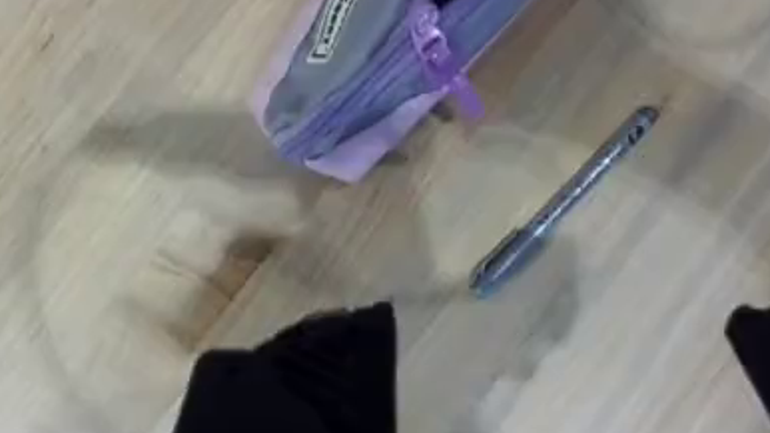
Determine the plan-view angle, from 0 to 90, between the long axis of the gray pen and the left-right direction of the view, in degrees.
43 deg

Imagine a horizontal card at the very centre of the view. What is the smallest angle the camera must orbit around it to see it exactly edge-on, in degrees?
81 deg

